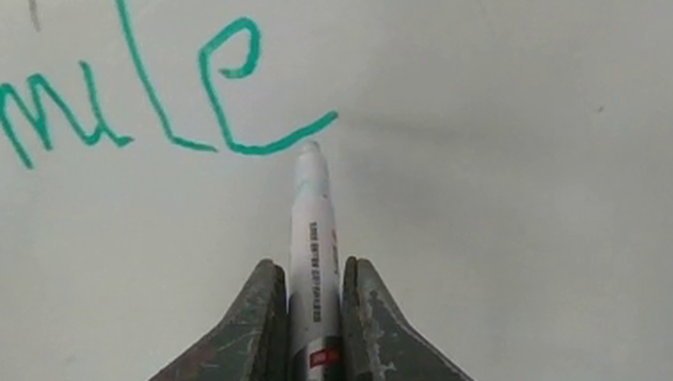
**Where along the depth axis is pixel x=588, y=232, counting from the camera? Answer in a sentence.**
The depth of pixel x=588, y=232 is 21.2 cm.

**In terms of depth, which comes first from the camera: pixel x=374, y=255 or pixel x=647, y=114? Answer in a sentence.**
The nearer to the camera, of pixel x=374, y=255 and pixel x=647, y=114, is pixel x=647, y=114.

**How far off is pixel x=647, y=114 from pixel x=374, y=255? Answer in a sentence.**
As the crow flies, pixel x=374, y=255 to pixel x=647, y=114 is 8.8 cm.

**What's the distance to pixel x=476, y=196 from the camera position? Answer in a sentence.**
Looking through the camera, pixel x=476, y=196 is about 21.5 cm away.

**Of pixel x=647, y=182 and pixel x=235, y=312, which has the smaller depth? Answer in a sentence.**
When pixel x=647, y=182 and pixel x=235, y=312 are compared by distance to the camera, the closer is pixel x=235, y=312.

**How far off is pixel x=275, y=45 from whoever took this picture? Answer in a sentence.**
Pixel x=275, y=45 has a depth from the camera of 20.4 cm.

